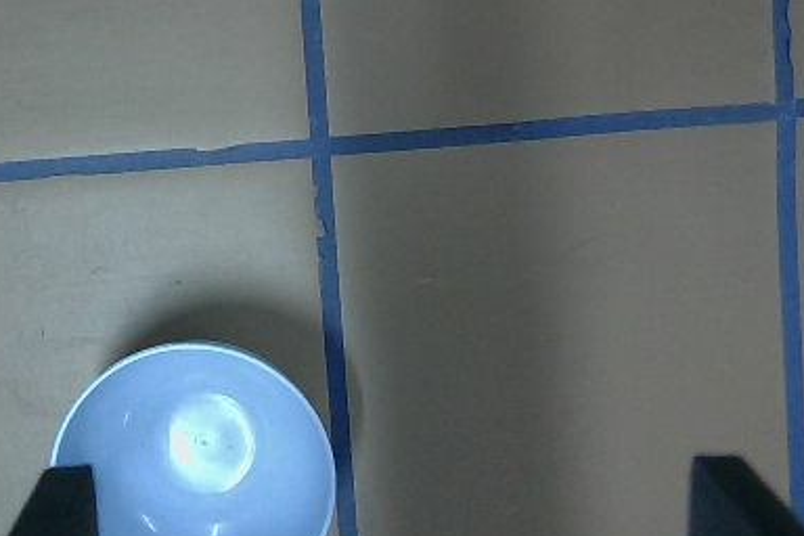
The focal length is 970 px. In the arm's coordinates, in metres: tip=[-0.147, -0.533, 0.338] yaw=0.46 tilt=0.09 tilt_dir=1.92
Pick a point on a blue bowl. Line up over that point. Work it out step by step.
Blue bowl: at (202, 442)
Spot straight below the gripper: (335, 231)
Gap right in the image ~ -0.072 m
Gap up in the image ~ -0.109 m
Image right, in the arm's axes = (cos(yaw), sin(yaw)) = (cos(0.46), sin(0.46)) = (0.896, 0.444)
Image up, in the arm's axes = (-sin(yaw), cos(yaw)) = (-0.444, 0.896)
Move = gap right * image right + gap up * image up = -0.072 * (0.896, 0.444) + (-0.109) * (-0.444, 0.896) = (-0.016, -0.130) m
Goal = tip + move = (-0.147, -0.533) + (-0.016, -0.130) = (-0.163, -0.663) m
Length of the move = sqrt((-0.016)**2 + (-0.130)**2) = 0.131 m
Already lined up (within 0.02 m)? 0.131 >= 0.02, so no
